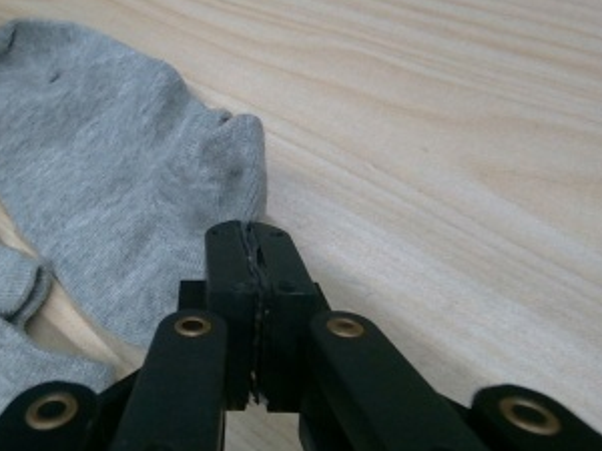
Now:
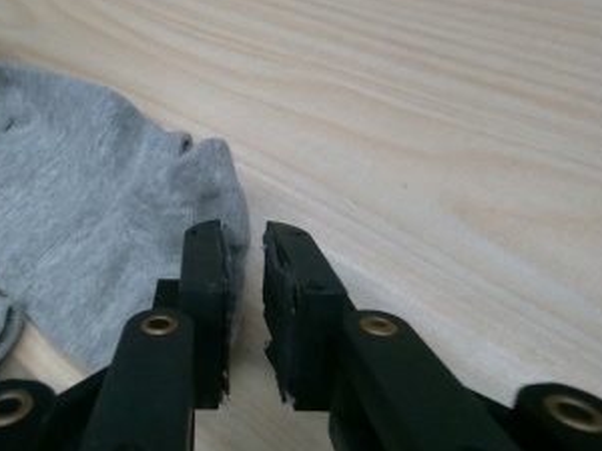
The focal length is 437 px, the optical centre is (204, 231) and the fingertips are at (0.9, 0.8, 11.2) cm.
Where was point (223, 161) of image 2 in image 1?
[253, 137]
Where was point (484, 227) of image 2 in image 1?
[505, 189]
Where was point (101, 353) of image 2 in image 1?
[116, 317]
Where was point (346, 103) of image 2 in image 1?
[366, 69]
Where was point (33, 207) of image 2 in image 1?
[69, 167]
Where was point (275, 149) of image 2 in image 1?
[296, 115]
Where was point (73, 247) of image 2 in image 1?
[102, 211]
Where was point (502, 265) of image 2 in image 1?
[522, 226]
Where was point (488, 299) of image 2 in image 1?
[508, 258]
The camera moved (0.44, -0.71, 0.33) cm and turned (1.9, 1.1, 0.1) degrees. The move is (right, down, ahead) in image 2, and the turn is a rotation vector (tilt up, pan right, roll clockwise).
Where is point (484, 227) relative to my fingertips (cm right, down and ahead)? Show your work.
Same point in image 1: (505, 189)
Lens distortion: small
With the camera's turn undone = (505, 189) rotated by (-1.9, -1.1, -0.1) degrees = (492, 204)
Disparity in y = 204 − 227 = -23 px
Pixels from centre = 204 − 231 = -27 px
Depth = (focal length × move down − pixels from centre × move ahead) ÷ disparity = (437 × (-0.71) − (-27) × 0.33) ÷ (-23) = (-310.27 − (-8.91)) ÷ (-23) = -301.36 ÷ (-23) = 13.1 cm
Right of the camera = (x − centre x) × depth ÷ focal length = (484 − 204) × 13.1 ÷ 437 = 8.4 cm
Down from the camera = (y − centre y) × depth ÷ focal length = (227 − 231) × 13.1 ÷ 437 = -0.1 cm
Offset = (right, down, depth) − fingertips = (8.4, -0.1, 13.1) − (0.9, 0.8, 11.2) = (7.5, -0.9, 1.9) cm
Between the fingers? no
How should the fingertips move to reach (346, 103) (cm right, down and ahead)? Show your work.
Same point in image 1: (366, 69)
Lens distortion: small
With the camera's turn undone = (366, 69) rotated by (-1.9, -1.1, -0.1) degrees = (354, 86)
Disparity in y = 86 − 103 = -17 px
Pixels from centre = 86 − 231 = -145 px
Depth = (focal length × move down − pixels from centre × move ahead) ÷ disparity = (437 × (-0.71) − (-145) × 0.33) ÷ (-17) = (-310.27 − (-47.85)) ÷ (-17) = -262.42 ÷ (-17) = 15.4 cm
Right of the camera = (x − centre x) × depth ÷ focal length = (346 − 204) × 15.4 ÷ 437 = 5.0 cm
Down from the camera = (y − centre y) × depth ÷ focal length = (103 − 231) × 15.4 ÷ 437 = -4.5 cm
Offset = (right, down, depth) − fingertips = (5.0, -4.5, 15.4) − (0.9, 0.8, 11.2) = (4.1, -5.3, 4.2) cm
Between the fingers? no
